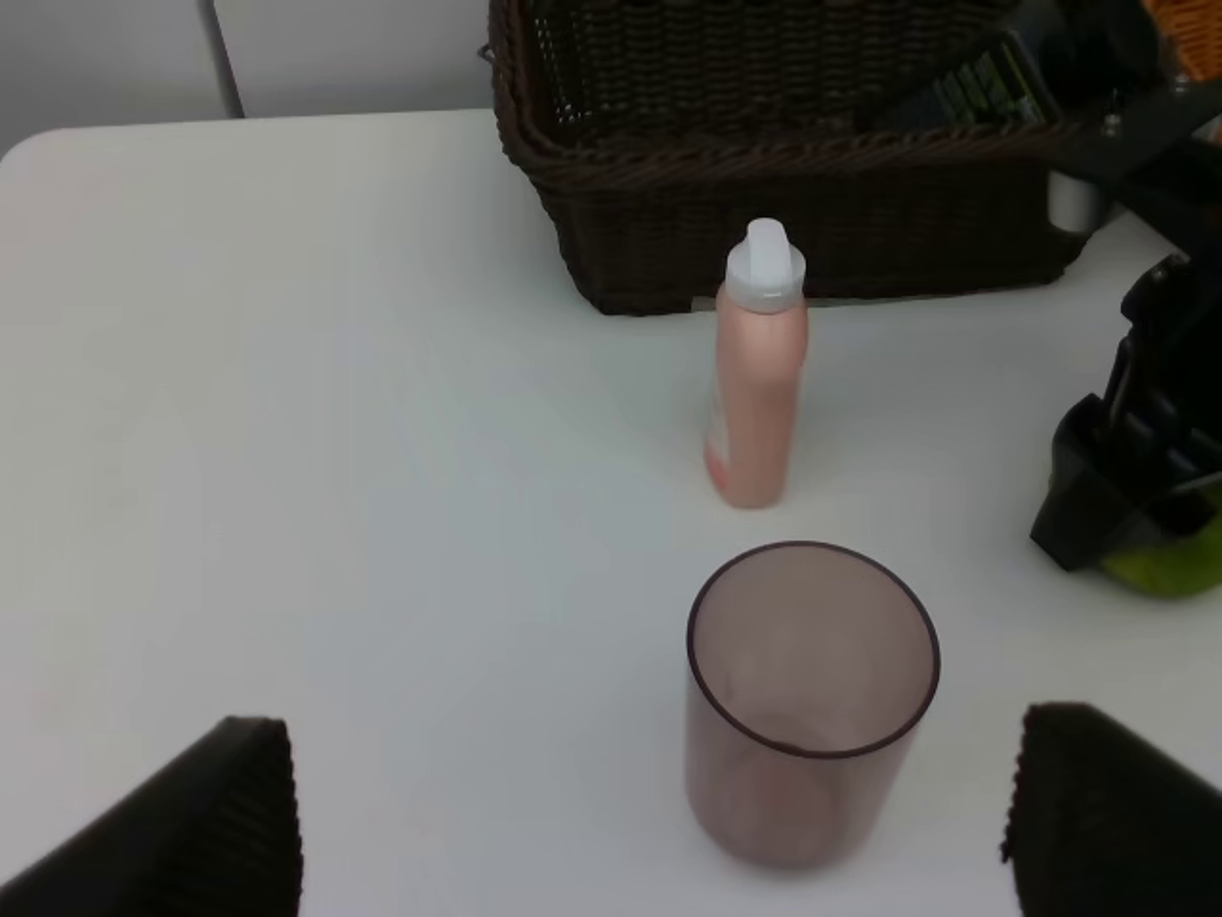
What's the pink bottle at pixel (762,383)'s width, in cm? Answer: 3.1 cm
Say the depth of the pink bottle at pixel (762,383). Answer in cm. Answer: 41.9 cm
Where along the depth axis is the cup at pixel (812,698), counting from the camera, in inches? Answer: 15.2 in
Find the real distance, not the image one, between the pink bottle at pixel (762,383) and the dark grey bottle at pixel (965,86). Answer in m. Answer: 0.185 m
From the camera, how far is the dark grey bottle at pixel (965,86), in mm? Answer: 503 mm
